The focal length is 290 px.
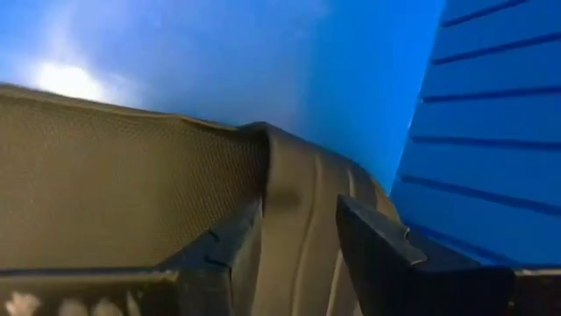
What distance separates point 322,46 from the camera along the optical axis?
0.579 ft

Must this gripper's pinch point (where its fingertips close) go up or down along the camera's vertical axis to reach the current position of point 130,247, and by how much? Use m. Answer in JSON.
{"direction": "down", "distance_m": 0.027}

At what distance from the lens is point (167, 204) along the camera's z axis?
14.7cm

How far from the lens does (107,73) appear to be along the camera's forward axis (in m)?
0.13

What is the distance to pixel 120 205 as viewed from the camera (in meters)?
0.14

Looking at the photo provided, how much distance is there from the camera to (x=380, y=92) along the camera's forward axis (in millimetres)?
199

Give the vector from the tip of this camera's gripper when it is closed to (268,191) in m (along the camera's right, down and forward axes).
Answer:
(-0.016, -0.001, 0.035)

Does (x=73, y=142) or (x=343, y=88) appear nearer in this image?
(x=73, y=142)

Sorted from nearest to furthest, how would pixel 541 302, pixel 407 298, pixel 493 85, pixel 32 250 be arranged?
1. pixel 541 302
2. pixel 407 298
3. pixel 32 250
4. pixel 493 85

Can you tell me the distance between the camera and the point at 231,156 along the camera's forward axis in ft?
0.50

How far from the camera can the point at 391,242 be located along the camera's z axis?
68 millimetres

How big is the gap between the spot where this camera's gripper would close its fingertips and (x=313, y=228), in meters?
0.05

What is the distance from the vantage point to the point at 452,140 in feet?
0.59

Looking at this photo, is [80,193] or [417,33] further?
[417,33]

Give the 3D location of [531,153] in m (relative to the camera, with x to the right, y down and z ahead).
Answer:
(0.126, -0.001, 0.141)

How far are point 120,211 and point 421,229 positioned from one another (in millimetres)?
174

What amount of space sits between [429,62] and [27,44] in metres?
0.24

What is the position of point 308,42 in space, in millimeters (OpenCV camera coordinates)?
(18, -69, 172)

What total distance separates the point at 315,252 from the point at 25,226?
137 millimetres

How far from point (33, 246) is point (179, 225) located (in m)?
0.06

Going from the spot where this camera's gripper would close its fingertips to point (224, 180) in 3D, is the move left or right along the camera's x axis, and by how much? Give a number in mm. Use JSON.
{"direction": "left", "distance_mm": 39}

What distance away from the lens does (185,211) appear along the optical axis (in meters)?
0.15

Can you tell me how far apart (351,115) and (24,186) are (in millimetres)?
178

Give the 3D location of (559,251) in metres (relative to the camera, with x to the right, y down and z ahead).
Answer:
(0.118, 0.040, 0.119)

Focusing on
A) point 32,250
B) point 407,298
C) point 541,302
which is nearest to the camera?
point 541,302

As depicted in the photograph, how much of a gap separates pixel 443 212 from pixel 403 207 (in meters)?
0.03

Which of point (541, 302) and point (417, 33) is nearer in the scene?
point (541, 302)
